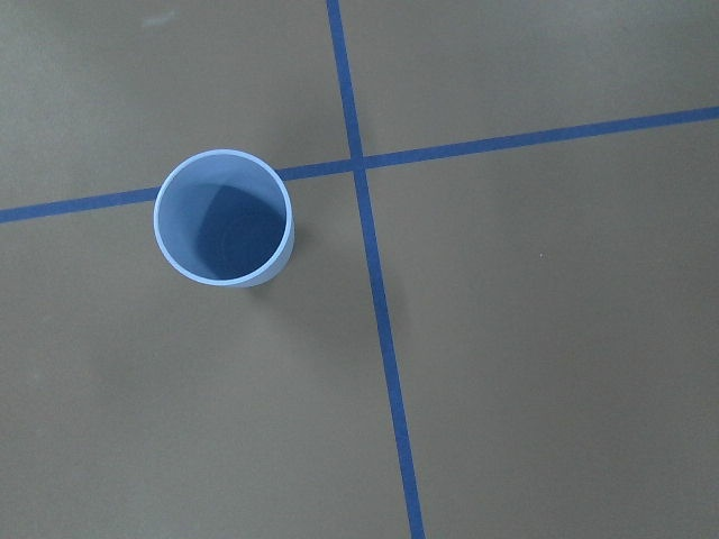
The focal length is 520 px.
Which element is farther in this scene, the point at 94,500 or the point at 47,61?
the point at 47,61

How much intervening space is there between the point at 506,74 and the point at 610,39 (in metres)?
0.09

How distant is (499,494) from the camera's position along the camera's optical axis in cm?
39.6

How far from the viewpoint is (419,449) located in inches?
15.64

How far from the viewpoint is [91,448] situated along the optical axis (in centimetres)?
39.1

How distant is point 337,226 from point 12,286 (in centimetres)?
25.4

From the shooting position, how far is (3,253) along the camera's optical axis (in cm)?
40.3

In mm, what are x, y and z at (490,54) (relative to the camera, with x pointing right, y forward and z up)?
(107, 429, 179)

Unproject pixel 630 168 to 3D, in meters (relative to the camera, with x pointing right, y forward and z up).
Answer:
(0.219, 0.423, 0.084)

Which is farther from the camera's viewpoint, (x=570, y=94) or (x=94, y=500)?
(x=570, y=94)

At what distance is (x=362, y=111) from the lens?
1.383ft

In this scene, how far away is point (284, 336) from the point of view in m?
0.40

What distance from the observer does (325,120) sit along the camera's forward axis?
420 mm

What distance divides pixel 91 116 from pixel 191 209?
0.494 feet

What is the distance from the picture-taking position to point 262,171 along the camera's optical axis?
318 millimetres

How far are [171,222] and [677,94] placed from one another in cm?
41.0

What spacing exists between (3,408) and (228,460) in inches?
6.86

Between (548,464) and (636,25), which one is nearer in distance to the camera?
(548,464)

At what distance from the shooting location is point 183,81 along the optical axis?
42.0 centimetres

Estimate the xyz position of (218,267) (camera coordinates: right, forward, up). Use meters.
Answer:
(-0.105, 0.386, 0.004)

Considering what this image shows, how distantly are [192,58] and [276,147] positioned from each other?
100 mm
